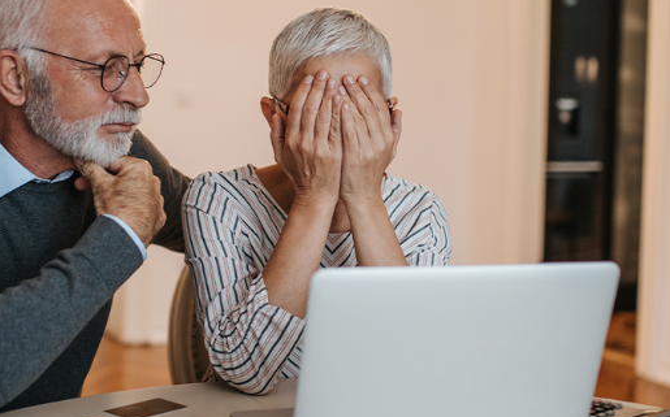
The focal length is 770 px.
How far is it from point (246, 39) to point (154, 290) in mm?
1340

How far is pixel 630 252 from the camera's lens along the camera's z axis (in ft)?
17.0

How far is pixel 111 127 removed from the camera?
1.25 meters

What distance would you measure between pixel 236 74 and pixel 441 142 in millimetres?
1235

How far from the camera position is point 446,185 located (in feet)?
14.4

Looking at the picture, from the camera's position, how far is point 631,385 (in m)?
3.34

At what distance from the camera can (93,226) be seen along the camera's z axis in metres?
1.03

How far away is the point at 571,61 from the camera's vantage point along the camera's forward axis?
16.2 feet

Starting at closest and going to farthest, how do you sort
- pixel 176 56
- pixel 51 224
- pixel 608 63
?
pixel 51 224, pixel 176 56, pixel 608 63

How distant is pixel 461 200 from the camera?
4437 mm

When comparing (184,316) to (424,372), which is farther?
(184,316)

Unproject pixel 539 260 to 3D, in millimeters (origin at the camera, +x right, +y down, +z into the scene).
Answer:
(1122, 286, 4280)

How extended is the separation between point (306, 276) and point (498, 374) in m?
0.43

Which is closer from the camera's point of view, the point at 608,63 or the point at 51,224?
the point at 51,224

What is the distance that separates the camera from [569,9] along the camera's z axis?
16.1 feet

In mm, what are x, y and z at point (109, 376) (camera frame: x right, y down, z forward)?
(-938, 699, 3211)

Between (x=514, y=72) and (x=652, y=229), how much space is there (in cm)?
113

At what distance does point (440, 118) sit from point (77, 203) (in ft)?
10.6

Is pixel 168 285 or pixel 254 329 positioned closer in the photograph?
pixel 254 329

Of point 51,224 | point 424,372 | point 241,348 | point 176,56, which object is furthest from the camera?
point 176,56

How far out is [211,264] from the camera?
3.72ft

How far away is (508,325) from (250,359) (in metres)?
0.42

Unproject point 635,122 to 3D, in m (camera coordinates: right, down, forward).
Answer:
(1.96, -0.56, 5.10)
